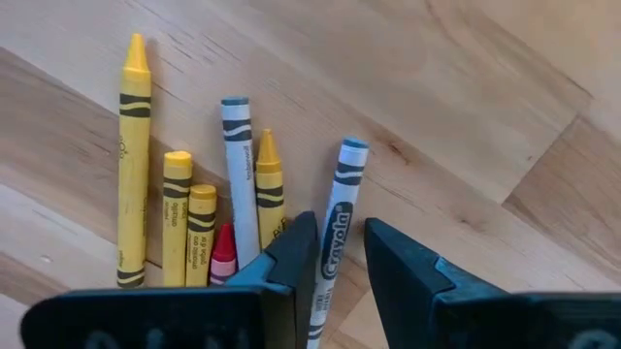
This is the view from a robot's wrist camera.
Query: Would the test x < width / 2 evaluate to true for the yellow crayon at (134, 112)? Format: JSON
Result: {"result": "yes"}
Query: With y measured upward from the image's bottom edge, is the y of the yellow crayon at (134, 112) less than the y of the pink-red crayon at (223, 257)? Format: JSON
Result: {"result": "no"}
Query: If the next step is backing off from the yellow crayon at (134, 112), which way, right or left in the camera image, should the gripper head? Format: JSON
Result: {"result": "right"}
